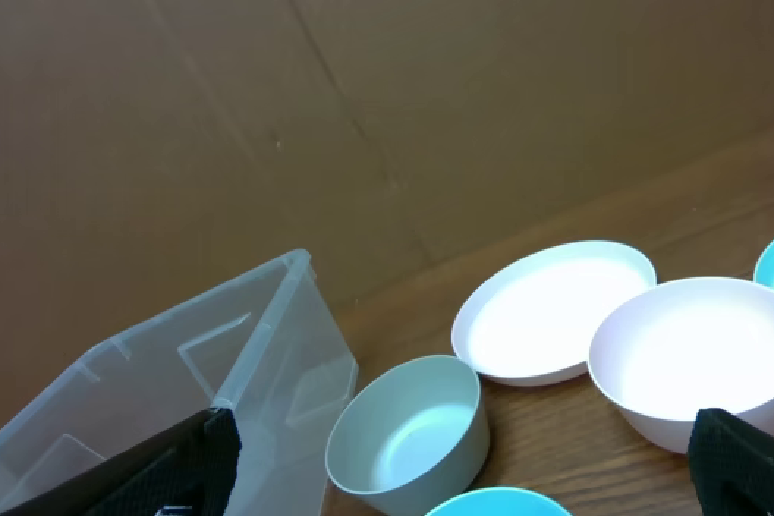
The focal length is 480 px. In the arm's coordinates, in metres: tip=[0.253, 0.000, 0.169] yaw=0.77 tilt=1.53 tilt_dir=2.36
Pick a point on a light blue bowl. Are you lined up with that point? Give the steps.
Light blue bowl: pixel (493, 506)
Spot straight below the gripper: below the image
Error right in the image: about -0.047 m
Error up in the image: about 0.091 m
Image right, in the arm's axes = (cos(yaw), sin(yaw)) = (cos(0.77), sin(0.77)) = (0.718, 0.696)
Image up, in the arm's axes = (-sin(yaw), cos(yaw)) = (-0.696, 0.718)
Move = error right * image right + error up * image up = -0.047 * (0.718, 0.696) + 0.091 * (-0.696, 0.718) = (-0.097, 0.033) m
Goal = tip + move = (0.253, 0.000) + (-0.097, 0.033) = (0.156, 0.033) m
Length of the move = sqrt((-0.097)^2 + 0.033^2) = 0.102 m
Lined up (within 0.02 m)? 0.102 >= 0.02, so no
